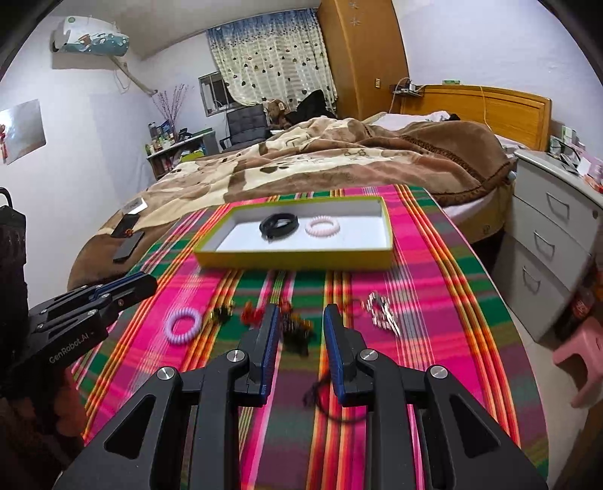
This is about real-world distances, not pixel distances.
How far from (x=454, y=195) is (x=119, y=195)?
2.36 metres

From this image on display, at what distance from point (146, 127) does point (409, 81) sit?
109.52 inches

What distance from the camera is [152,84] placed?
6.125 feet

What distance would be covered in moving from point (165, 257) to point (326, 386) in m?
0.38

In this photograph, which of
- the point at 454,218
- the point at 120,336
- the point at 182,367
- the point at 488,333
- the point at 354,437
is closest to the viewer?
the point at 354,437

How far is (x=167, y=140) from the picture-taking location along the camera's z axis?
214.9 centimetres

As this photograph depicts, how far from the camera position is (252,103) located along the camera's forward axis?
2191 mm

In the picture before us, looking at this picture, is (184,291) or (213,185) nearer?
(184,291)

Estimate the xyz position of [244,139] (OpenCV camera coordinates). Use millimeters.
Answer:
(-612, -1248, 2292)

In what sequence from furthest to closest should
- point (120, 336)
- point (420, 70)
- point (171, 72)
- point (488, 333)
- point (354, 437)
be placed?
point (171, 72), point (420, 70), point (120, 336), point (488, 333), point (354, 437)

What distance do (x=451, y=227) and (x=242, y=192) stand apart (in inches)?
25.53

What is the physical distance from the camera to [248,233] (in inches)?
15.94

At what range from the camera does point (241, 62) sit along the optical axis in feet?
6.29

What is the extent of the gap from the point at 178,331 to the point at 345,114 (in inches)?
98.01

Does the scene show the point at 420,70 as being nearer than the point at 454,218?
No

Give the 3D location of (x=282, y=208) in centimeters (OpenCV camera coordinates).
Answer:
(-3.2, -8.1, 41.9)

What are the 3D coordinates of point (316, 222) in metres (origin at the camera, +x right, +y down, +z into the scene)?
(0.027, -0.050, 0.383)

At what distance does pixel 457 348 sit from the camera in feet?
0.54

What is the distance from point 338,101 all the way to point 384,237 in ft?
8.24

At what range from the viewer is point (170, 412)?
1.98 inches

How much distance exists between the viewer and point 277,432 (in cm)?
14.1

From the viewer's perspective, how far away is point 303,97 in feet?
7.43

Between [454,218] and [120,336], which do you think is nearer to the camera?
[120,336]
